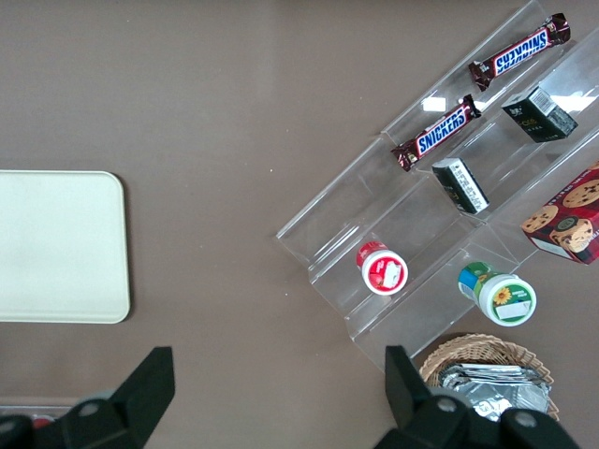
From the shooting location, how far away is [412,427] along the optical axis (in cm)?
9.1

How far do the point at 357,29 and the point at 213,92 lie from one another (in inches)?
9.39

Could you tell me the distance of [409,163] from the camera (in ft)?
1.66

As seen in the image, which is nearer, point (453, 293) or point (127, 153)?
point (453, 293)

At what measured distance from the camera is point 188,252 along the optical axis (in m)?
0.62

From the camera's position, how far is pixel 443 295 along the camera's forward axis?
1.750 ft

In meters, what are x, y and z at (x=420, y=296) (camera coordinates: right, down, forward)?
(0.166, 0.107, 0.533)

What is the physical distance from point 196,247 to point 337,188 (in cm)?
25.3

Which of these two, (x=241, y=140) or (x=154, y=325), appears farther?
(x=154, y=325)

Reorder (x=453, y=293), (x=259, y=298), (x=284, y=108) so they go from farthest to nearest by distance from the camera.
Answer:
(x=259, y=298) > (x=284, y=108) > (x=453, y=293)

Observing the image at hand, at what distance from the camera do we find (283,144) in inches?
23.17

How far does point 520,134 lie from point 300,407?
57.9 cm

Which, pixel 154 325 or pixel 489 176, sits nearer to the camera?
pixel 489 176

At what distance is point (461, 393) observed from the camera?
1.921 feet

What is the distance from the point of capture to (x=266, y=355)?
2.112 feet

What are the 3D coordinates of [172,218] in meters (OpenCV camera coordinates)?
(-0.218, -0.005, 0.611)

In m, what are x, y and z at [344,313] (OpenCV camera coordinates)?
(0.065, 0.151, 0.607)

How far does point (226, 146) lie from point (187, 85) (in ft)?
0.36

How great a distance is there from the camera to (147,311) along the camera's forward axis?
63.7 cm

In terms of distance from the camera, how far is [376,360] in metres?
0.56

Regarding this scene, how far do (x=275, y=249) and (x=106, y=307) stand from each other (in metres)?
0.31

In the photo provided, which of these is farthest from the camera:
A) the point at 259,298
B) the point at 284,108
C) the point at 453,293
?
the point at 259,298

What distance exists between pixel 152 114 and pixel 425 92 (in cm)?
42.6
